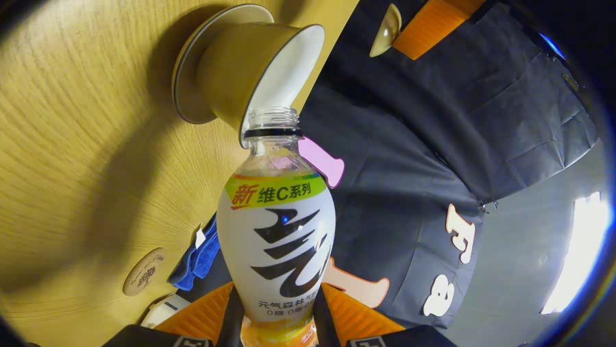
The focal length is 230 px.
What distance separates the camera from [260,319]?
93mm

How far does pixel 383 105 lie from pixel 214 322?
983 millimetres

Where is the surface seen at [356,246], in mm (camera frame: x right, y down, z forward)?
(181, 292, 737)

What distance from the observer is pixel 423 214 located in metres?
0.803

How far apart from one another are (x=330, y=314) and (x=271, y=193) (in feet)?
0.252

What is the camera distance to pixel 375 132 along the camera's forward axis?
33.33 inches

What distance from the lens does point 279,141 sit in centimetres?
9.4

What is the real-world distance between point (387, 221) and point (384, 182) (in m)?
0.170

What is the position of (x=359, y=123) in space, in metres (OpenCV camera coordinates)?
(0.209, -0.225, 0.845)

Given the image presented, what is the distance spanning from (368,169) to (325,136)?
217 mm

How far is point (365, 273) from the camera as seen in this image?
0.704 meters

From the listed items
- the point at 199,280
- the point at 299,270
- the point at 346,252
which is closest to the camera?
the point at 299,270

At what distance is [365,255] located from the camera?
2.398ft

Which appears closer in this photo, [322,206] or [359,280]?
[322,206]

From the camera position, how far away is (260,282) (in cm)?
8.5

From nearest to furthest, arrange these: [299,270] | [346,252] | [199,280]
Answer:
[299,270] < [199,280] < [346,252]

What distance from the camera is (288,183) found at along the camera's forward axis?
8.6 cm

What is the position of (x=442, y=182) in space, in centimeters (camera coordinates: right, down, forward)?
(60.2, 3.3, 85.0)

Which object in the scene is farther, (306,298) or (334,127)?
(334,127)

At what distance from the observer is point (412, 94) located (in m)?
0.867

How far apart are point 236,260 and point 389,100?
96.3 cm

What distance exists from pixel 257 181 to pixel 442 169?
3.308 feet

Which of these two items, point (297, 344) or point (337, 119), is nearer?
point (297, 344)
